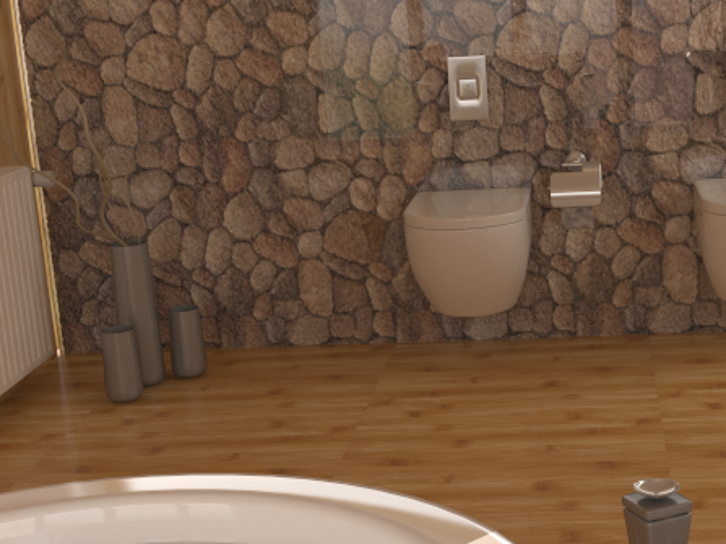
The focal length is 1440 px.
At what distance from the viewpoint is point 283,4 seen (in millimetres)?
4593

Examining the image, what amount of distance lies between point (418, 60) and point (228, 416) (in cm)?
129

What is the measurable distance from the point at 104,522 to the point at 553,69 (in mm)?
3165

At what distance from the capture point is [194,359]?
4.55 m

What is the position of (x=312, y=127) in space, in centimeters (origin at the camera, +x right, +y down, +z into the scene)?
(-16, -46, 467)

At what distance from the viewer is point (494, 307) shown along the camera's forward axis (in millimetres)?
4359

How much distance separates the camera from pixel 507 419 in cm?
394

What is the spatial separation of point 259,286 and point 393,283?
0.45m

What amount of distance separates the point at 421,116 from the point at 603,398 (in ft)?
3.71

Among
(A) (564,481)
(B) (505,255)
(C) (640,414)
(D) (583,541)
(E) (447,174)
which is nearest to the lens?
(D) (583,541)

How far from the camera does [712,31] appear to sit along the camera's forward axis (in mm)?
4414

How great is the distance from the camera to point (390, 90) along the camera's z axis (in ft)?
15.1

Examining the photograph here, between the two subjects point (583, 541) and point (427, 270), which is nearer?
point (583, 541)

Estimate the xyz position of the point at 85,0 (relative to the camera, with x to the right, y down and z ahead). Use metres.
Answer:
(-0.88, -0.86, 4.69)

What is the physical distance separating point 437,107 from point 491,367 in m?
0.85

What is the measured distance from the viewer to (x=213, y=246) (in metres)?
4.81

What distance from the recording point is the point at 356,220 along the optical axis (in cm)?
471

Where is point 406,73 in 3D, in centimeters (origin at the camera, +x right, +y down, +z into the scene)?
(14, -63, 458)

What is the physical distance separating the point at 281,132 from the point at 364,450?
1318mm

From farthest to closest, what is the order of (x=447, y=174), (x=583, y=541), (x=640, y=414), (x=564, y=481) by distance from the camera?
(x=447, y=174)
(x=640, y=414)
(x=564, y=481)
(x=583, y=541)

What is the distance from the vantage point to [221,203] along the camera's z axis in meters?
4.77

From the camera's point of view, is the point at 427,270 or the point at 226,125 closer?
the point at 427,270

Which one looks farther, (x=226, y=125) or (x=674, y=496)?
(x=226, y=125)
